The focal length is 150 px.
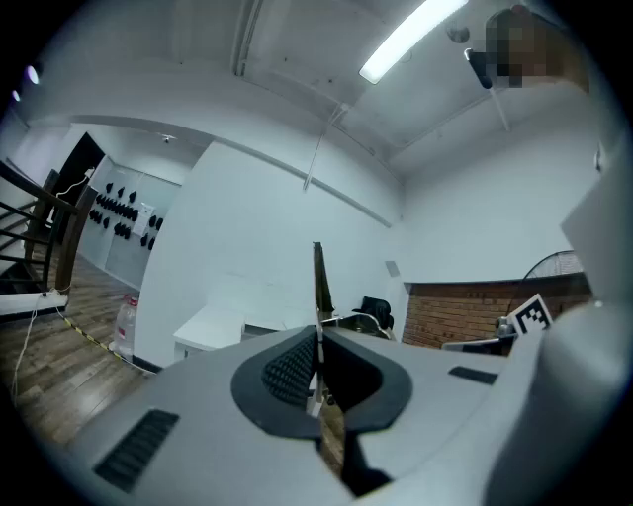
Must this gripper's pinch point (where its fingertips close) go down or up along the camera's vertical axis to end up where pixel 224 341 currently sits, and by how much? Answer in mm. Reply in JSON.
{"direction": "down", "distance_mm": 345}

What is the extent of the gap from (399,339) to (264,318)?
1.566 m

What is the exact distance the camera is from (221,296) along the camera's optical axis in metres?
1.024

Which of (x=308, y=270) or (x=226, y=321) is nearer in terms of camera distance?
(x=226, y=321)

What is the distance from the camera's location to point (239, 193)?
3.866ft

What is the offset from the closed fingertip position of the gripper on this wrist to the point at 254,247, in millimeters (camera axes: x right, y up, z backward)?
(-516, 106, -1074)

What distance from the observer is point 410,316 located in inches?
60.76

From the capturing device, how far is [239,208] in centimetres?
116.8

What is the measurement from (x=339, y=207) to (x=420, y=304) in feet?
4.857

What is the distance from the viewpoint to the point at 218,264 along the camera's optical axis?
104.8 cm

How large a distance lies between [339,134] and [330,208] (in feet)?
3.858

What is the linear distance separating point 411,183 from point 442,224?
0.970 metres

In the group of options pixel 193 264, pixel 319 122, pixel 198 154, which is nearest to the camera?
pixel 193 264

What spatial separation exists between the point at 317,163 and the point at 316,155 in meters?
0.116

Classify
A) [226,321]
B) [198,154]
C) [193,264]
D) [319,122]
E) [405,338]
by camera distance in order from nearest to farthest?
[226,321]
[193,264]
[198,154]
[405,338]
[319,122]

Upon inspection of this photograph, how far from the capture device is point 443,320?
119.5 cm

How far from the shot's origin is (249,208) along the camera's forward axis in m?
1.201

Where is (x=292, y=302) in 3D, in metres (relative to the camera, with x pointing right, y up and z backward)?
(-0.206, -0.427, -1.252)

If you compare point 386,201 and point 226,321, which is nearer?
point 226,321

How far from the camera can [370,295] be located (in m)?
1.619

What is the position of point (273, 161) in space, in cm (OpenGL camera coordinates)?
(-42.6, 92.7, -132.8)

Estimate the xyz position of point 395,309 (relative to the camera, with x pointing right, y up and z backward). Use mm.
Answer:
(926, -657, -1574)

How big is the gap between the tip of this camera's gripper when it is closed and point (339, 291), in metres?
1.407

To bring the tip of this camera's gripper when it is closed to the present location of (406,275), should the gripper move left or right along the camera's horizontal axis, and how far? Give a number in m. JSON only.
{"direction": "right", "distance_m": 1.086}

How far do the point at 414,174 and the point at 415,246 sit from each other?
1287 mm

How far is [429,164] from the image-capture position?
1762mm

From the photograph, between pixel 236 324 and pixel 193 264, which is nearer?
pixel 236 324
